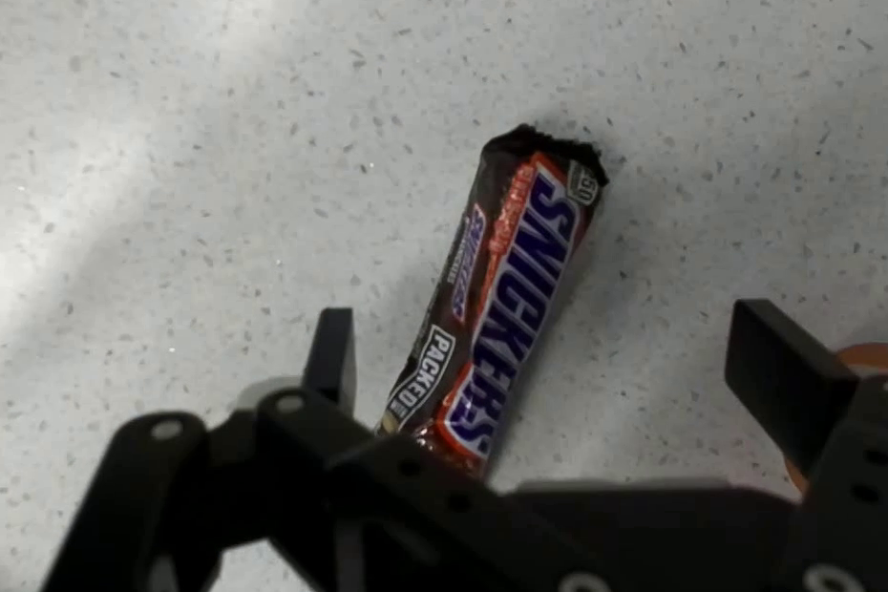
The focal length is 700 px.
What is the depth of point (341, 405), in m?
0.128
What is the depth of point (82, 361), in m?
0.203
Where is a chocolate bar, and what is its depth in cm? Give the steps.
Location: (539, 182)
Edges: (443, 272), (547, 317)
Span in pixels = sqrt((547 - 443)^2 + (317 - 272)^2) = 113 px
Physical span ≈ 3.0 cm
Distance = focal length * physical span / span in pixels = 700 * 3.0 / 113 = 18.6 cm
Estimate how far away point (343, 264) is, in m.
0.207
